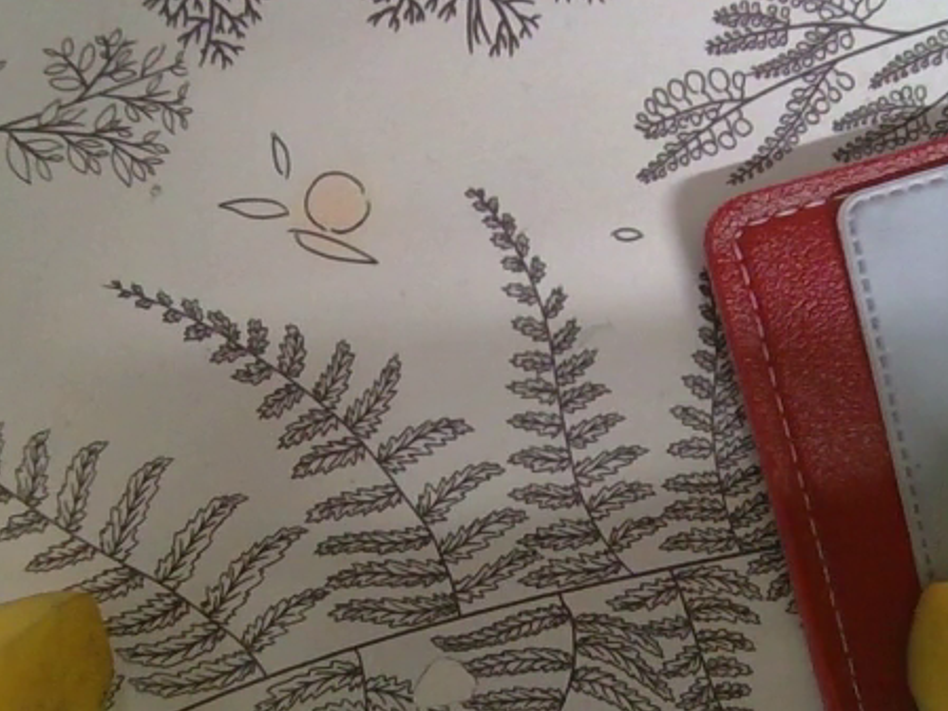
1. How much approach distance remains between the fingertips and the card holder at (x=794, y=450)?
8 mm
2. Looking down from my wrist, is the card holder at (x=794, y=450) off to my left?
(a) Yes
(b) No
(b) No
